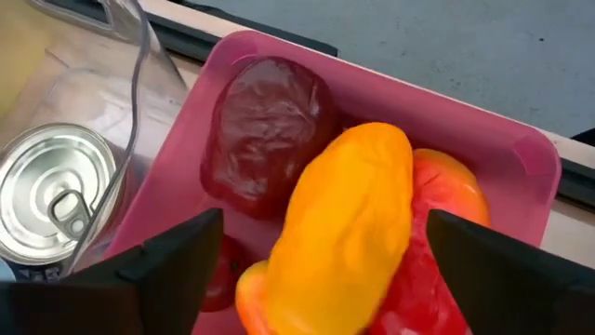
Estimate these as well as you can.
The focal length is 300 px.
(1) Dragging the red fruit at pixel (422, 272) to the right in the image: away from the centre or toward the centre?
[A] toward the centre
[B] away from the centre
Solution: [B] away from the centre
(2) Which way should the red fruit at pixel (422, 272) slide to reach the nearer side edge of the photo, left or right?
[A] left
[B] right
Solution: [B] right
